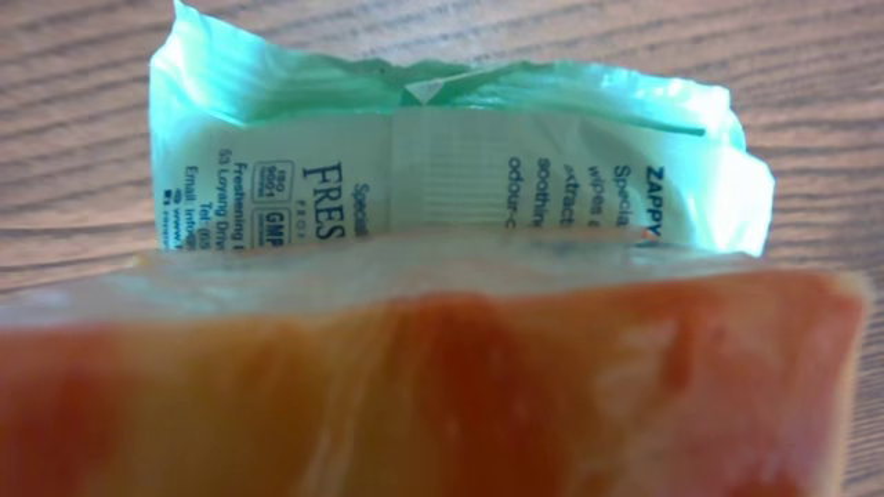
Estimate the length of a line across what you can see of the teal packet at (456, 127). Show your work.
Physical size: about 20.4 cm
Edges: (151, 125), (742, 130)
Size in the image = sqrt((742 - 151)^2 + (130 - 125)^2) = 591 px
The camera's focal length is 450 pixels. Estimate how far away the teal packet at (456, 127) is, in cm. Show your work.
Distance = focal length * physical size / size in the image = 450 * 20.4 / 591 = 15.5 cm
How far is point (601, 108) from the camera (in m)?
0.160
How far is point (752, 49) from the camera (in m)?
0.160
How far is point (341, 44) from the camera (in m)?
0.147
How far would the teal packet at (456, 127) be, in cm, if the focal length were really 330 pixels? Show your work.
Distance = focal length * physical size / size in the image = 330 * 20.4 / 591 = 11.4 cm
